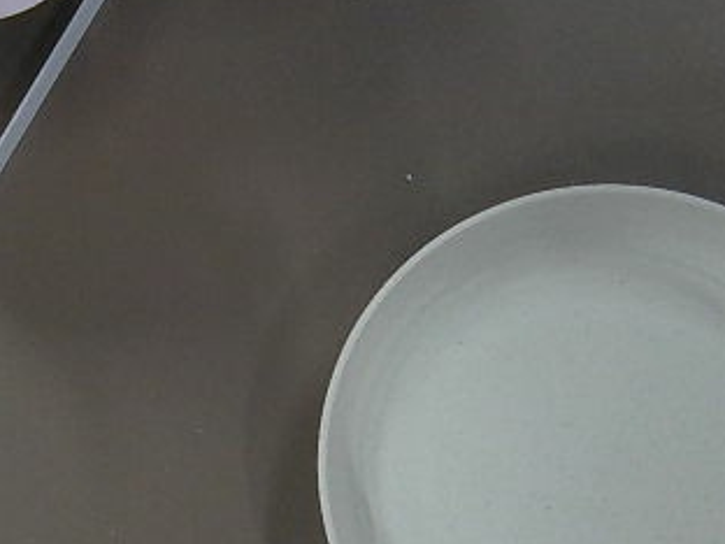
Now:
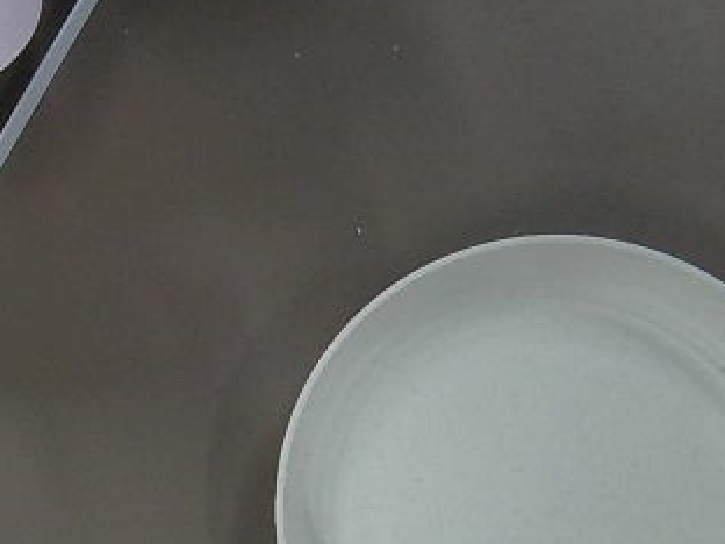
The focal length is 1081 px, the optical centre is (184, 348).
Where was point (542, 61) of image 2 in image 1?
[603, 7]
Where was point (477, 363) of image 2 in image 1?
[527, 316]
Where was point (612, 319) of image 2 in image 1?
[668, 274]
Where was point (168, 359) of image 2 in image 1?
[209, 303]
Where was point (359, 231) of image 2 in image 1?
[408, 177]
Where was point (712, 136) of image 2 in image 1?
out of view
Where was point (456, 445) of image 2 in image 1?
[503, 398]
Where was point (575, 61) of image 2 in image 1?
[637, 8]
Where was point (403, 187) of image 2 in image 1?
[455, 133]
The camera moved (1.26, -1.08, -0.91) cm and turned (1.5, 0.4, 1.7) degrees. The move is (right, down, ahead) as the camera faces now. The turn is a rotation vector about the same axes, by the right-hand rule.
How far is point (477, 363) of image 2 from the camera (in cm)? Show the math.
In image 1: (527, 316)
Lens distortion: small
With the camera's turn undone = (527, 316) rotated by (-1.5, -0.4, -1.7) degrees = (518, 334)
Parallax in x = 518 - 477 = 41 px
Pixels from centre = 518 - 184 = 334 px
Depth = (focal length · move right - pixels from centre · move ahead) / parallax = (1081 · 1.26 - 334 · (-0.91)) / 41 = (1362.06 - (-303.94)) / 41 = 1666 / 41 = 40.6 cm
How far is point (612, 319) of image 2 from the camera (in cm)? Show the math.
In image 1: (668, 274)
Lens distortion: small
With the camera's turn undone = (668, 274) rotated by (-1.5, -0.4, -1.7) degrees = (656, 288)
Parallax in x = 656 - 612 = 44 px
Pixels from centre = 656 - 184 = 472 px
Depth = (focal length · move right - pixels from centre · move ahead) / parallax = (1081 · 1.26 - 472 · (-0.91)) / 44 = (1362.06 - (-429.52)) / 44 = 1791.58 / 44 = 40.7 cm
